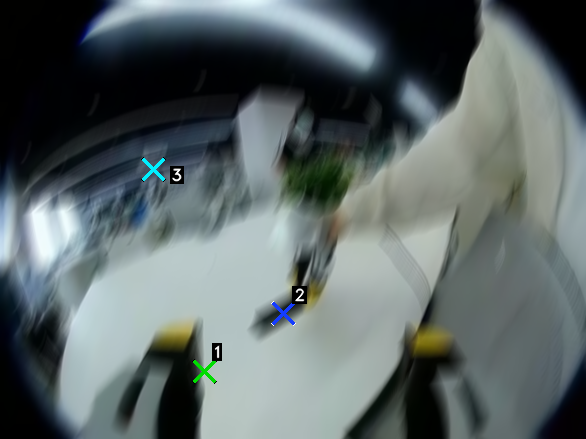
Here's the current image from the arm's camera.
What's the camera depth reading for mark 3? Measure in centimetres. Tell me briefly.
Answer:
Looks like 407.1 cm.
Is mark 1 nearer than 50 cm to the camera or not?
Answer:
yes
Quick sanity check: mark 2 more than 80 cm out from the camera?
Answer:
no
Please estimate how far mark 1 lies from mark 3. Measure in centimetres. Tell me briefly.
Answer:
605.0 cm
